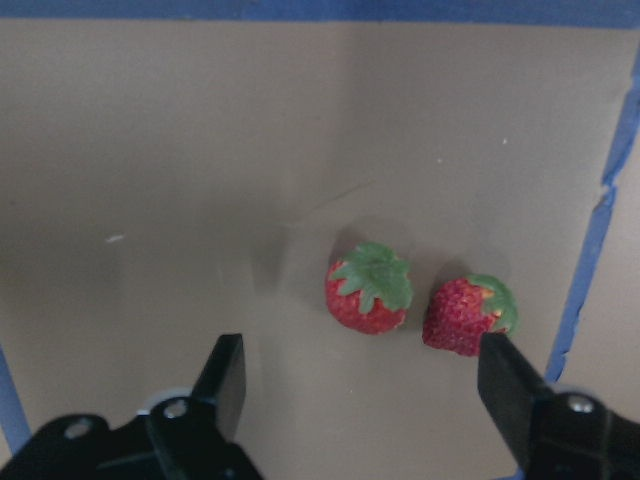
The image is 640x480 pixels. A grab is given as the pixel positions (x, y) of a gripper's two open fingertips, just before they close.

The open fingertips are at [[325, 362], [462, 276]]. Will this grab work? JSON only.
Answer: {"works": false, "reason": "slips"}

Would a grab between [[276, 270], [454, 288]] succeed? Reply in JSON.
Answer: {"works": false, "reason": "blocked"}

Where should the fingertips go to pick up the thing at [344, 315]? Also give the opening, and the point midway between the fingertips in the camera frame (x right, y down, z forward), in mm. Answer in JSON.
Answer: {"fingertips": [[298, 310], [430, 247]], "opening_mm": 55, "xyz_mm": [14, 15, 177]}

